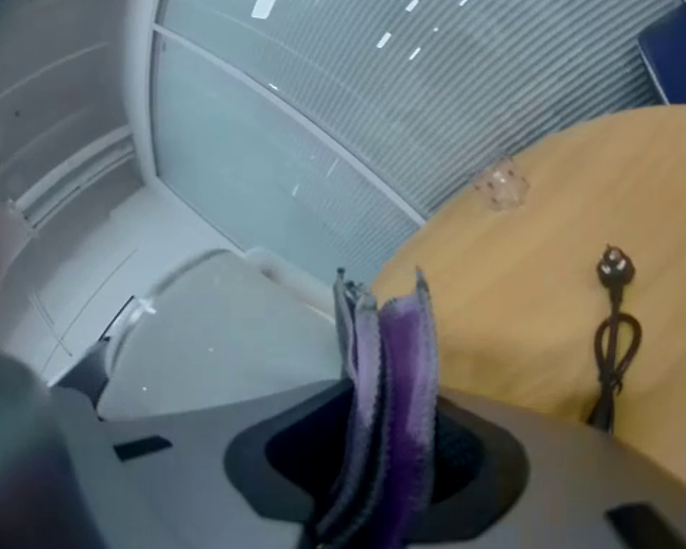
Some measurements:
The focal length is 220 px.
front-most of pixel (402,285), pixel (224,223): Pixel (402,285).
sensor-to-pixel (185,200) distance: 1.47 m.
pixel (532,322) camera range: 0.17 m.
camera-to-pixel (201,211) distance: 1.47 m.
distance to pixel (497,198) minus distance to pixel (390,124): -0.24 m.
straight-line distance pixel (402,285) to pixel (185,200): 1.74 m.
